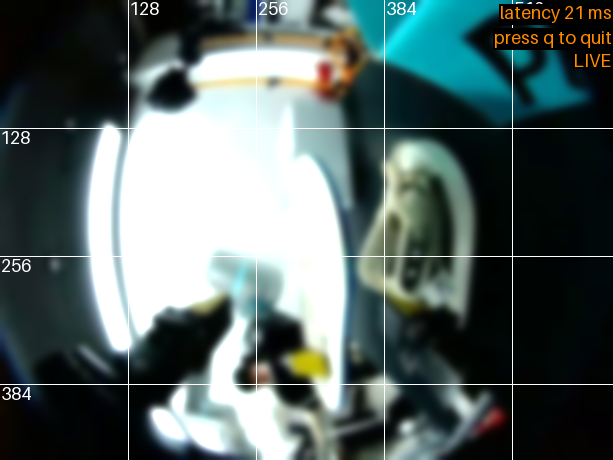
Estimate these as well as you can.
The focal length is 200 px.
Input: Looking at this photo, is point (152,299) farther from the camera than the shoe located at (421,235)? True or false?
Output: True.
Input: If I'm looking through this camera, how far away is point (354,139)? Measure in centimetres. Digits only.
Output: 43.5
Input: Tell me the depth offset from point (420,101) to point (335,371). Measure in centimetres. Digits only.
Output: -8.2
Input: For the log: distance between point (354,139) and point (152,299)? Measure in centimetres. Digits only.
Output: 205.9
